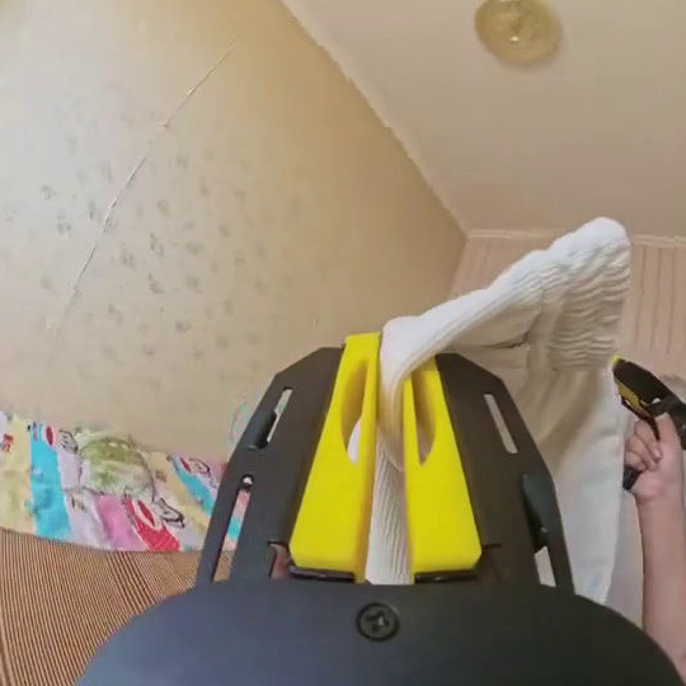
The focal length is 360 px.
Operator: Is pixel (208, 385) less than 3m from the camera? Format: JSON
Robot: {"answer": true}
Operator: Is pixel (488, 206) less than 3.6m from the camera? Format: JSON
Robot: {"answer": true}
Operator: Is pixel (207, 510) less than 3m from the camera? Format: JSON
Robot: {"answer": true}
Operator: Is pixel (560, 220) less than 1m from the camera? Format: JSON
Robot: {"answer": false}
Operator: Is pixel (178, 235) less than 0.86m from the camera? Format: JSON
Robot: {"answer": false}
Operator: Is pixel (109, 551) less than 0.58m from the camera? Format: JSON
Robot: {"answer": false}
